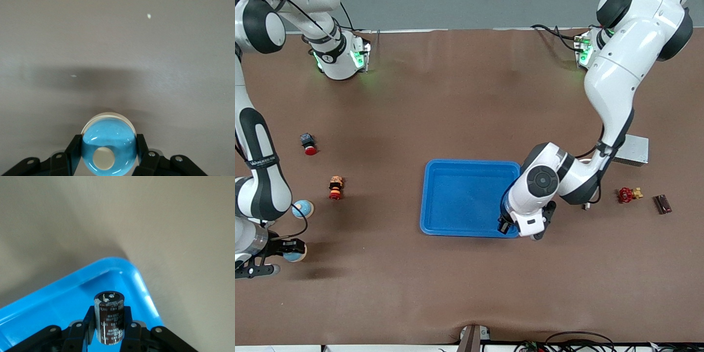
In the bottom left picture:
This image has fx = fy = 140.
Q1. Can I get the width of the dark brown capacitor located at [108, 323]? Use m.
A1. That'd be about 0.03 meters.

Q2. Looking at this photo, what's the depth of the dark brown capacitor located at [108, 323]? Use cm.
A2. Somewhere near 13 centimeters.

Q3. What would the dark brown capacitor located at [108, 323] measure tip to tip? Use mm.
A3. close to 51 millimeters

